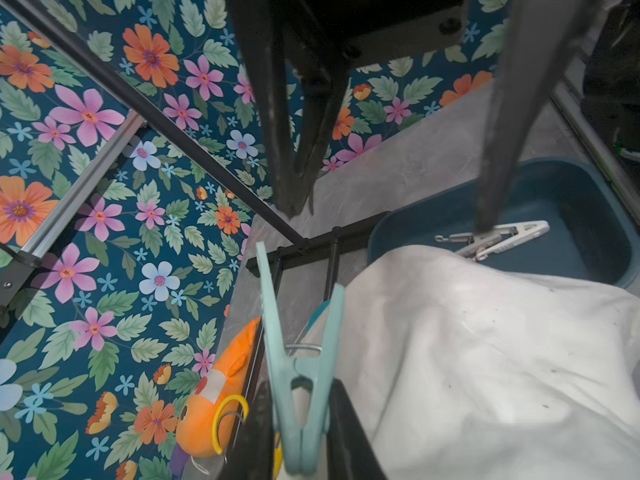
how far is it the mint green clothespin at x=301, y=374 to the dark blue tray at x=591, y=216 366 mm
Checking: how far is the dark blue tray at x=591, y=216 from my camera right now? 299 mm
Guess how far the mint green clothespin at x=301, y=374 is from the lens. 86 mm
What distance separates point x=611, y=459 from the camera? 123 mm
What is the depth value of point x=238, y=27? 86 mm
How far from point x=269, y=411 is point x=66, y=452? 598 mm
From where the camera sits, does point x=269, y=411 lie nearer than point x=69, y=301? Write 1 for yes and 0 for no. 1
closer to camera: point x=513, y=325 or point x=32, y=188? point x=513, y=325
